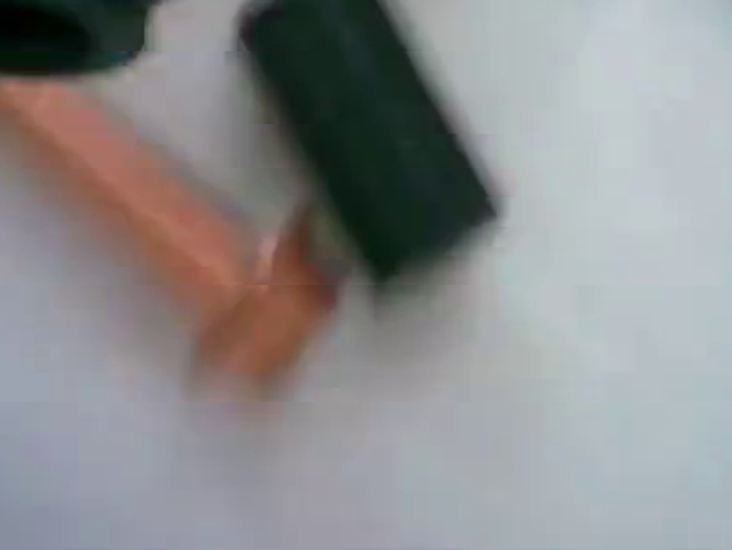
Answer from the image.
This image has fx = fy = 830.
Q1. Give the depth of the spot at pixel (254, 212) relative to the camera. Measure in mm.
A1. 231 millimeters

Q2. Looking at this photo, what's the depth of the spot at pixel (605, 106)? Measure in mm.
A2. 224 millimeters

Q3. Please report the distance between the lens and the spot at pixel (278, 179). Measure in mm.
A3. 230 millimeters

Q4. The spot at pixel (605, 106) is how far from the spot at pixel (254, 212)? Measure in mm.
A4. 101 millimeters

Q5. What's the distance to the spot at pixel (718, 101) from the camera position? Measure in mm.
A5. 223 millimeters

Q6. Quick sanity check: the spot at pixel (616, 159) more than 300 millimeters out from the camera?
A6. No

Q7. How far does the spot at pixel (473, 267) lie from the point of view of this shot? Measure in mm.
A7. 234 millimeters

